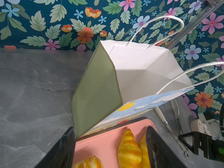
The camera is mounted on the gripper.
Operator: how far ahead of the gripper tips is the croissant at column 128, row 148 along its axis
Measure in cm. Return JSON.
Robot: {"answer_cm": 14.1}
Operator: how far ahead of the gripper tips is the tray at column 100, row 142 along its axis
Measure in cm. Return JSON.
Robot: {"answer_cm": 15.8}
Operator: To aim at the tray at column 100, row 142, must I shift up or down in what my camera sees? Return JSON.
Robot: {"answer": "down"}
